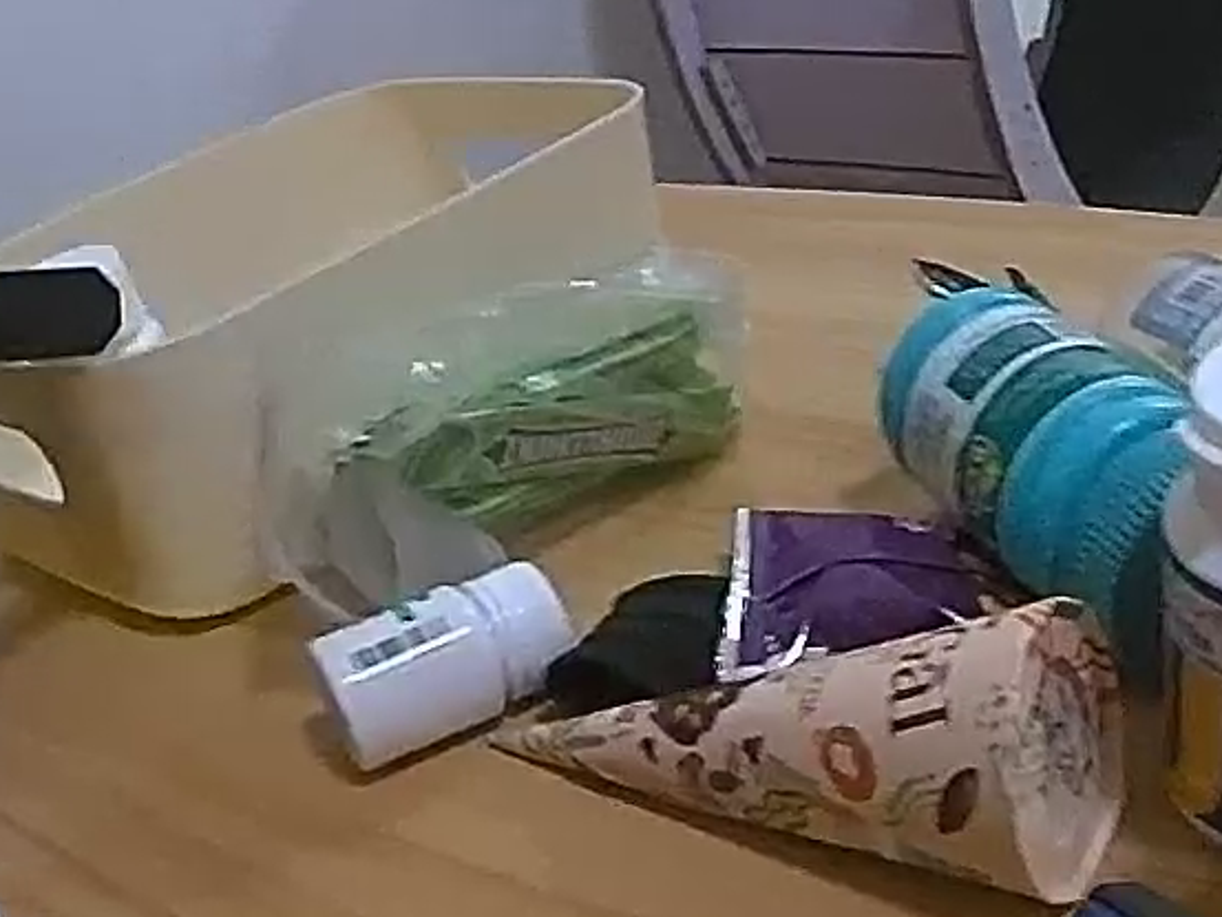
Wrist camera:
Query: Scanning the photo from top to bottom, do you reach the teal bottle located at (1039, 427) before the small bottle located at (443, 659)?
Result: yes
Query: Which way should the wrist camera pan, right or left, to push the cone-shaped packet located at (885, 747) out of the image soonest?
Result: left
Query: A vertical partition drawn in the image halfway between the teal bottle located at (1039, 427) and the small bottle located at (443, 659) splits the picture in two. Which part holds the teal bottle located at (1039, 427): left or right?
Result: right
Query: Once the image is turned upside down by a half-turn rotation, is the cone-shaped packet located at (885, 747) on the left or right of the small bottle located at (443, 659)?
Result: left
